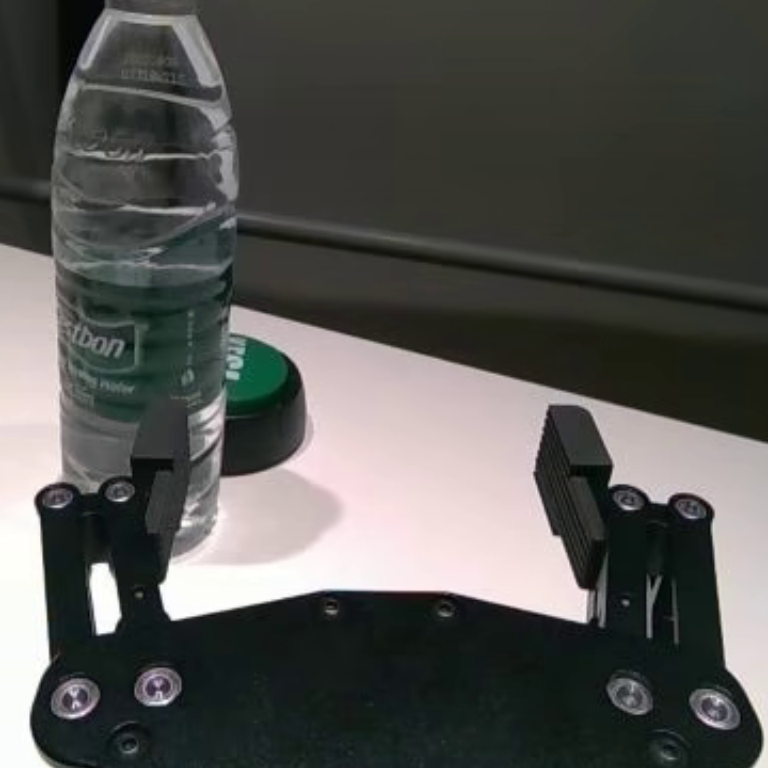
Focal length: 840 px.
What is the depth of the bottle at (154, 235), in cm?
26.6
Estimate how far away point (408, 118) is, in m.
0.893
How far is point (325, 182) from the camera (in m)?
0.949
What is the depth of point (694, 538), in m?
0.137
